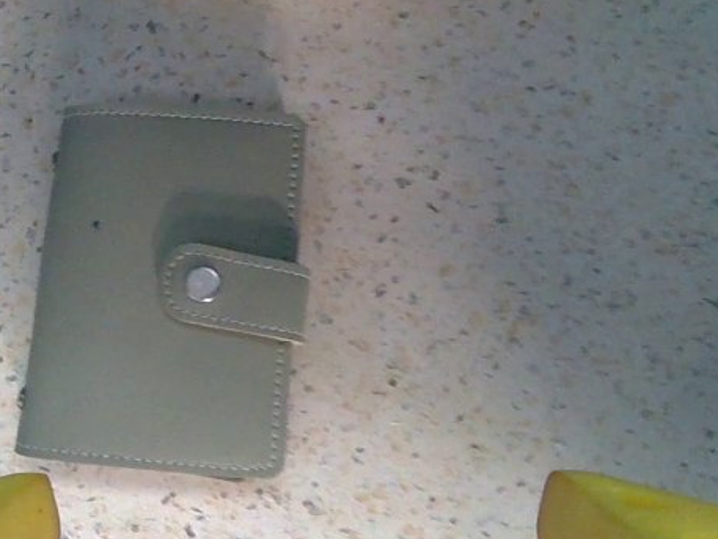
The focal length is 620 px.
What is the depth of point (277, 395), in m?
0.172
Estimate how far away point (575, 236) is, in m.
0.184
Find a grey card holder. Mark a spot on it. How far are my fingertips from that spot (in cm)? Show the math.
Where the fingertips would meet: at (297, 505), depth ≈ 9.3 cm
Grey card holder: at (161, 318), depth ≈ 17.6 cm
Forward = object depth - fingertip depth = 17.6 - 9.3 = 8.3 cm
Right of the fingertips ≈ -3.8 cm
Down from the fingertips ≈ -2.3 cm
Distance = sqrt(forward^2 + right^2 + down^2) = sqrt(8.3^2 + (-3.8)^2 + (-2.3)^2) = 9.4 cm
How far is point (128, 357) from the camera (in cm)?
17.7
